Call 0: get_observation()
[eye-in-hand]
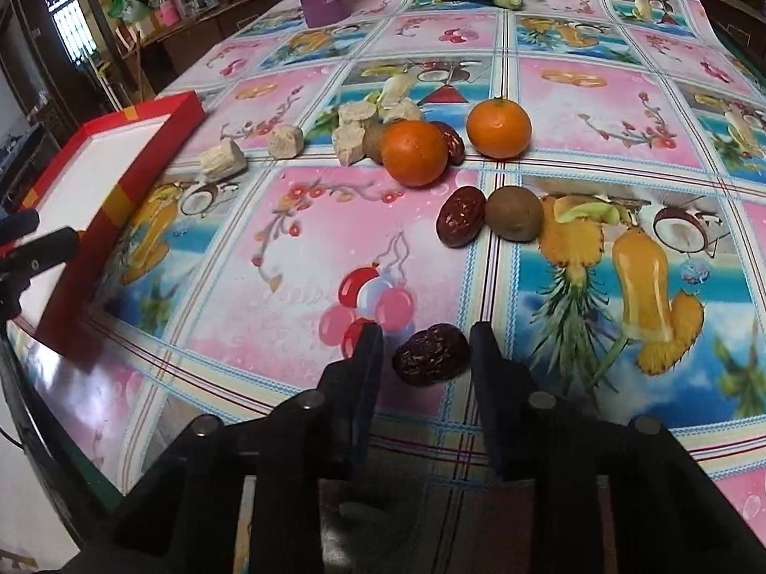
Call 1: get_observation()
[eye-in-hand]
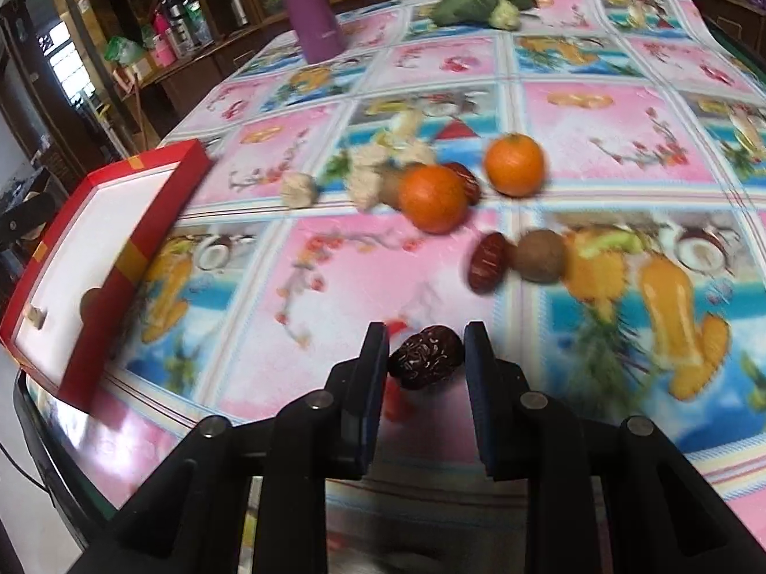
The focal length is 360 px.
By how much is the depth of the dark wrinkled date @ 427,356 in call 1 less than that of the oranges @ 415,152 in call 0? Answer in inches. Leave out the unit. 1.9
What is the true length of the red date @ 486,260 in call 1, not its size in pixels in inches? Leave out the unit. 1.1
